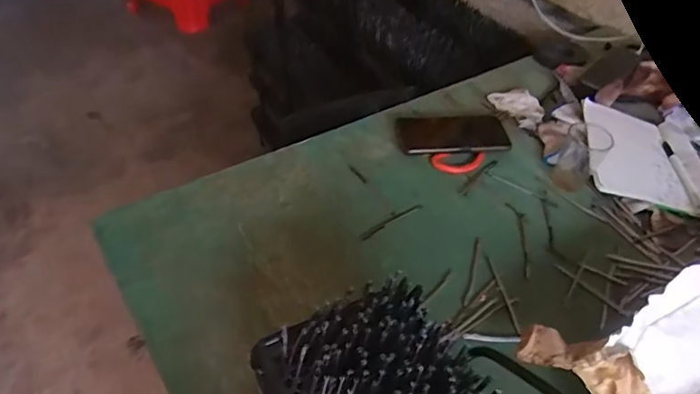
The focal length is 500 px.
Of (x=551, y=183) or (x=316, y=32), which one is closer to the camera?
(x=551, y=183)

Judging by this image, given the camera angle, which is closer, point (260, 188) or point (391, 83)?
point (260, 188)

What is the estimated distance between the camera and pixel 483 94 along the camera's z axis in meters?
0.871

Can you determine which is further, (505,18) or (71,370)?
(505,18)

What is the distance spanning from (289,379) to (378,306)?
91mm

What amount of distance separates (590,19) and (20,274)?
1.442 metres

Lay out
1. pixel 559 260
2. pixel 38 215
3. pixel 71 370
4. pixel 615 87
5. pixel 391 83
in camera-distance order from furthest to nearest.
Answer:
pixel 391 83 → pixel 38 215 → pixel 71 370 → pixel 615 87 → pixel 559 260

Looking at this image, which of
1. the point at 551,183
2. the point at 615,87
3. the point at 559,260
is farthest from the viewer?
the point at 615,87

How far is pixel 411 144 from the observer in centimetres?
73.3

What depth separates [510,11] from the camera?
141.6 cm

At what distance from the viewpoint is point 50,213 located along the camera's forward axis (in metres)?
1.395

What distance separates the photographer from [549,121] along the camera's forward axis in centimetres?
80.7

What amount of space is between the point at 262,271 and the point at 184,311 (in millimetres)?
94

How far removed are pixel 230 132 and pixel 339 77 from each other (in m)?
0.400

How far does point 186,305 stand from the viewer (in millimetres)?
511

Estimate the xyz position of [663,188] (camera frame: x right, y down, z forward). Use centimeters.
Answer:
(43.4, -1.1, 69.4)

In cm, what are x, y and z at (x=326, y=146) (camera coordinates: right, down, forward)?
(-3.3, -7.2, 72.0)

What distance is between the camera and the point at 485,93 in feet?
2.876

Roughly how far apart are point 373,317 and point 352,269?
0.616 feet

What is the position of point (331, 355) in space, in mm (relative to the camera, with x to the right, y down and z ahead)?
(-14, 117, 372)

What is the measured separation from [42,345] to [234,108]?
86.1cm

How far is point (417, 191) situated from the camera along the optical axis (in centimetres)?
67.4

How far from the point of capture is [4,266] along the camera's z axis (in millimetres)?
1176
